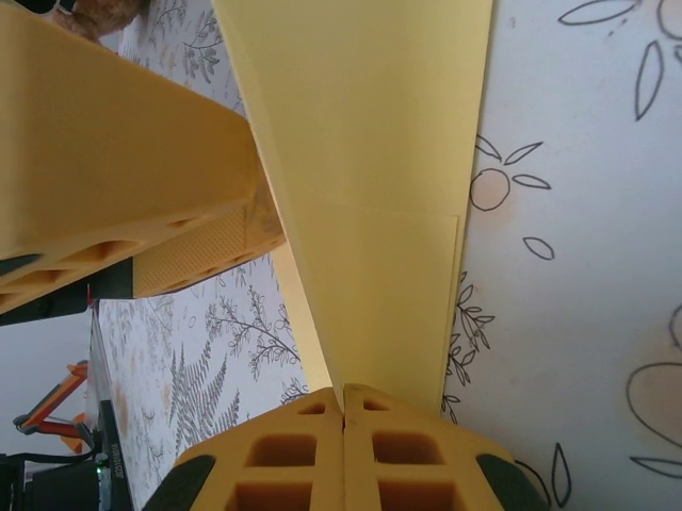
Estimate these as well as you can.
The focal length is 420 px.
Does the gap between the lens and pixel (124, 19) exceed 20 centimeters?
Yes.

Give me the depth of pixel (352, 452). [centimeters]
6.4 centimeters.

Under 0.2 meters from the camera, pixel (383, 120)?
Yes.

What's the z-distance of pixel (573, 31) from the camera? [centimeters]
6.6 centimeters.

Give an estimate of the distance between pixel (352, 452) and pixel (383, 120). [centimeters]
6.4 centimeters.

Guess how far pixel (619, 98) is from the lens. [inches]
2.4 inches.

